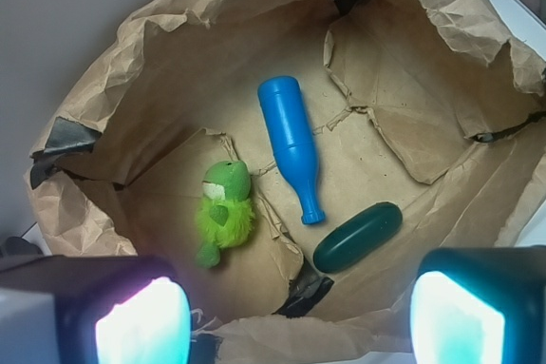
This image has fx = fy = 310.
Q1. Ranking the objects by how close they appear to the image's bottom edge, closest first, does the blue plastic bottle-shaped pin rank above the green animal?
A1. no

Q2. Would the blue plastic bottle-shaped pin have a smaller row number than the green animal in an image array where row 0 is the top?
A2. yes

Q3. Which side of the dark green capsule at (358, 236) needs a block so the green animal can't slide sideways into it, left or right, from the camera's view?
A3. left

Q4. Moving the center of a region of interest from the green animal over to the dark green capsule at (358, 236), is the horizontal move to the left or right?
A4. right

